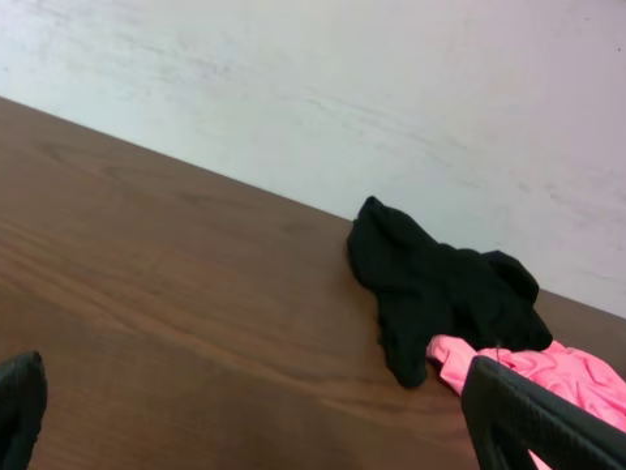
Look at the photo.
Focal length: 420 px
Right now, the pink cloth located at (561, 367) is 17.3 in from the gripper tips.
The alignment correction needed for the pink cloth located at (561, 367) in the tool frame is 11.6 in right and 8.5 in down.
